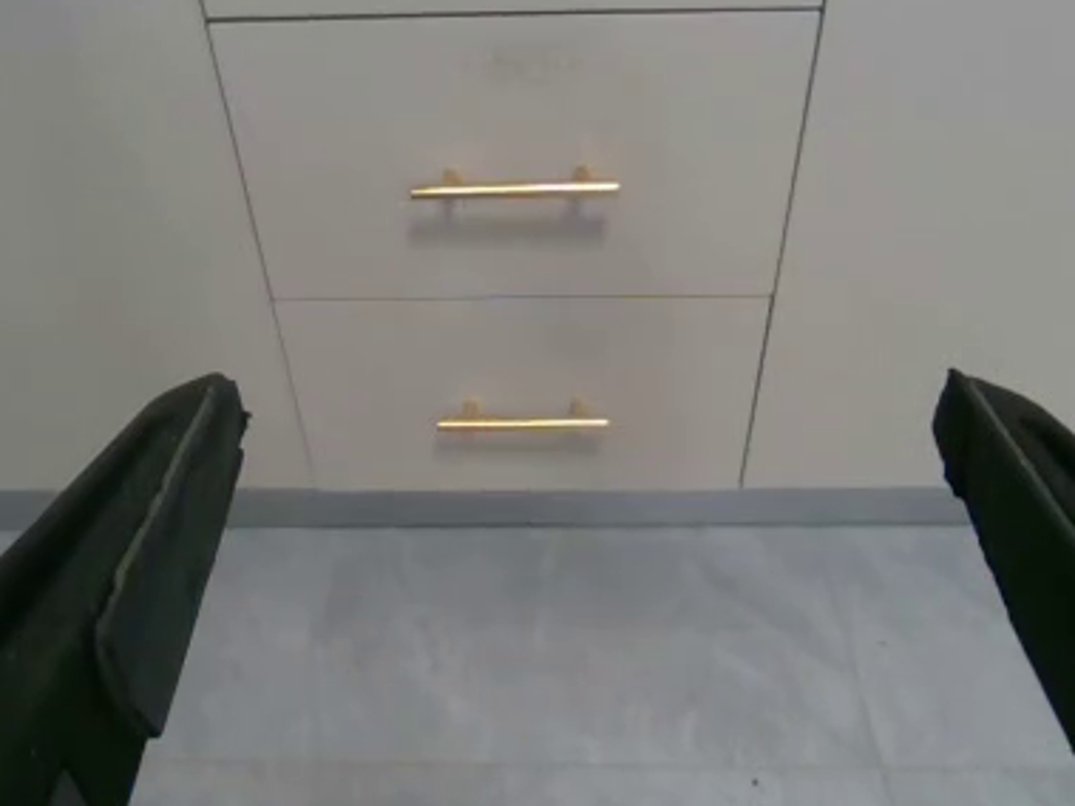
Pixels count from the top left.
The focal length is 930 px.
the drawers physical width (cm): 22.0
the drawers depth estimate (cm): 70.6
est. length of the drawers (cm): 41.3
